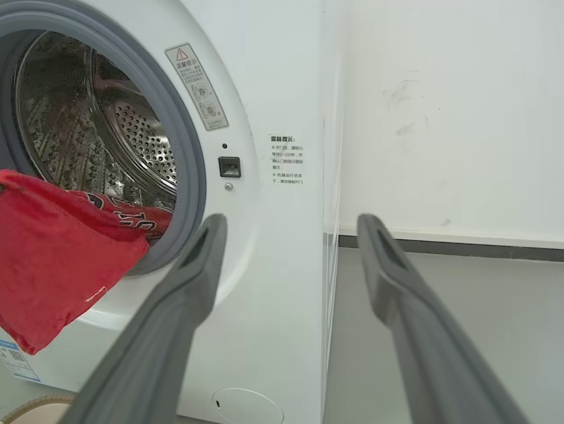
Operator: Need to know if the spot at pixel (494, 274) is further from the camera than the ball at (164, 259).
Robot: No ball in view, so I can't say.
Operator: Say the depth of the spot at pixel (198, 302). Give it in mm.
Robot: Somewhere near 83 mm.
